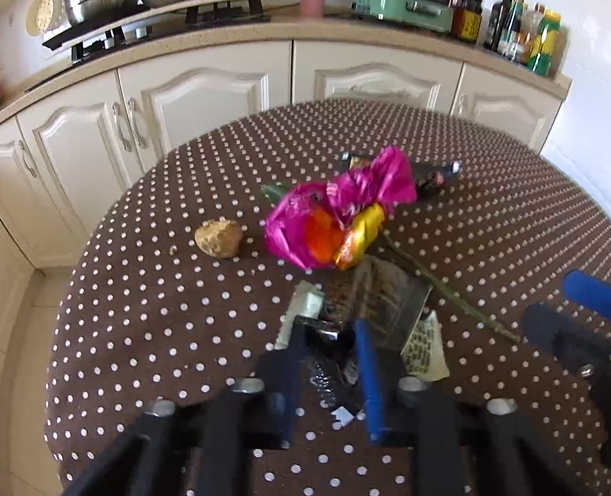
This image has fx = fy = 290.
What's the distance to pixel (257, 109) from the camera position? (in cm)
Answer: About 60.8 centimeters
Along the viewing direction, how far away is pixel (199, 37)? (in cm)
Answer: About 45.1 centimeters
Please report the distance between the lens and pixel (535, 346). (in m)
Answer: About 0.126 meters
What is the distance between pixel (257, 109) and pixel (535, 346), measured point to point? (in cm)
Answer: About 65.8 centimeters
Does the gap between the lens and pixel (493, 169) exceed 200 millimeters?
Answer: Yes
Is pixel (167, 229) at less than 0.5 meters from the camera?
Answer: Yes
